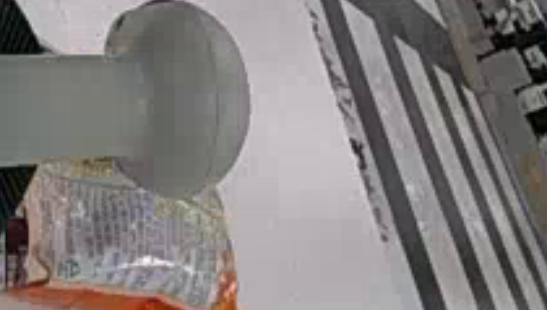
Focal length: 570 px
**What's the camera's distance to the spot at 389,108?
1) 3.59m 2) 2.13m**
1

**Quick one: depth of the spot at 412,126?
1) 3.86m 2) 2.26m**
1

**Quick one: depth of the spot at 227,1?
1) 0.40m 2) 0.60m**
2

